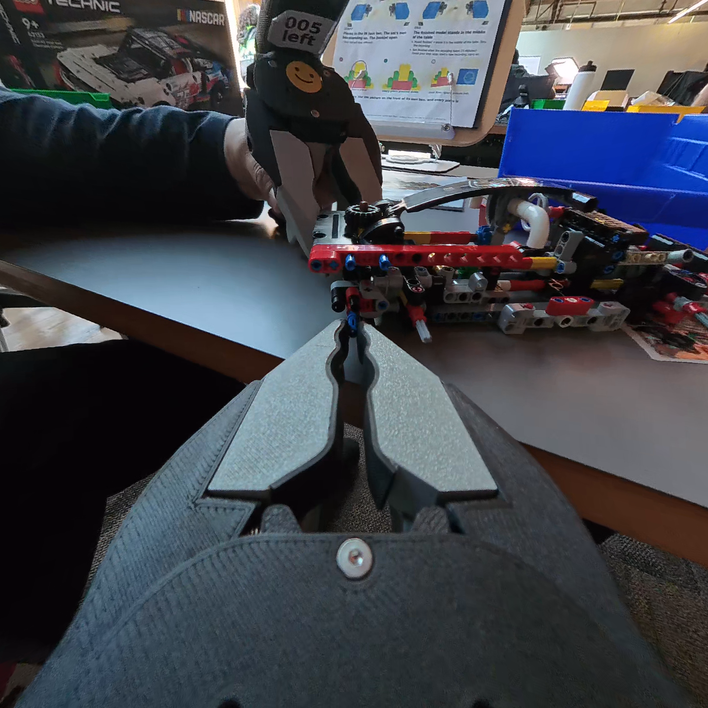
### the depth at the blue pin near (351, 320) (centimetres)? Format: JSON
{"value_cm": 13.7}

### How far from the camera would you say the printed box near (114, 49) is (centimetres)? Format: JSON
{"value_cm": 61.8}

### is the point at (107, 75) further away than 27 centimetres from cam
Format: JSON
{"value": true}

### So how far away from us is the point at (664, 36) in this picture (centimetres)? Format: JSON
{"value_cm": 382.7}

